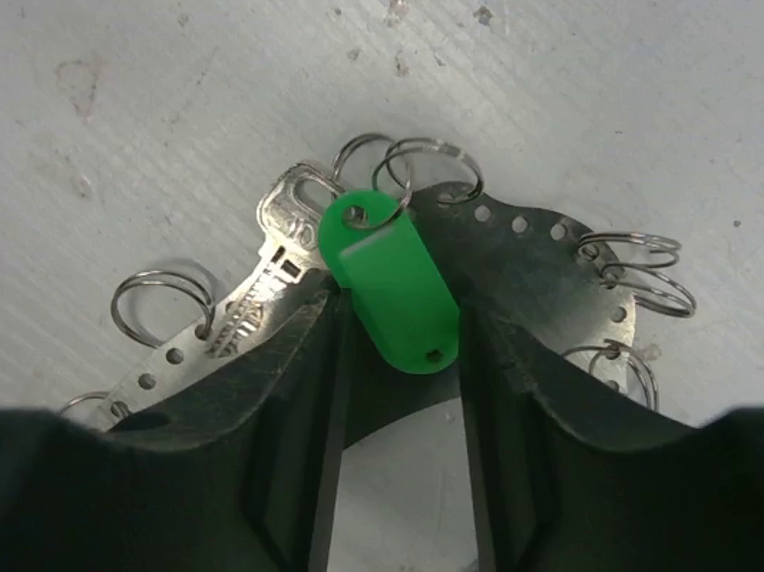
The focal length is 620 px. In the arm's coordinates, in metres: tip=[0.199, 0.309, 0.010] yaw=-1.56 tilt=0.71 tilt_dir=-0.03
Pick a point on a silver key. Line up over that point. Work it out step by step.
Silver key: pixel (271, 293)
Going straight down, the gripper lands at: (404, 303)
Gap right in the image ≈ -0.032 m
Gap up in the image ≈ 0.001 m
Image right, in the arm's axes = (cos(yaw), sin(yaw)) = (cos(-1.56), sin(-1.56)) = (0.011, -1.000)
Image up, in the arm's axes = (-sin(yaw), cos(yaw)) = (1.000, 0.011)
Move = gap right · image right + gap up · image up = -0.032 · (0.011, -1.000) + 0.001 · (1.000, 0.011) = (0.001, 0.032) m
Goal = tip + move = (0.199, 0.309) + (0.001, 0.032) = (0.200, 0.341) m
Length of the move = √(0.001² + 0.032²) = 0.032 m
Lined up before the move (within 0.02 m)? 0.032 ≥ 0.02, so no
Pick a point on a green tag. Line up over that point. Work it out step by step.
Green tag: pixel (382, 264)
Going straight down, the gripper lands at: (404, 303)
Gap right in the image ≈ -0.005 m
Gap up in the image ≈ 0.011 m
Image right, in the arm's axes = (cos(yaw), sin(yaw)) = (cos(-1.56), sin(-1.56)) = (0.011, -1.000)
Image up, in the arm's axes = (-sin(yaw), cos(yaw)) = (1.000, 0.011)
Move = gap right · image right + gap up · image up = -0.005 · (0.011, -1.000) + 0.011 · (1.000, 0.011) = (0.011, 0.005) m
Goal = tip + move = (0.199, 0.309) + (0.011, 0.005) = (0.210, 0.314) m
Length of the move = √(0.011² + 0.005²) = 0.012 m
Lined up before the move (within 0.02 m)? 0.012 < 0.02, so yes
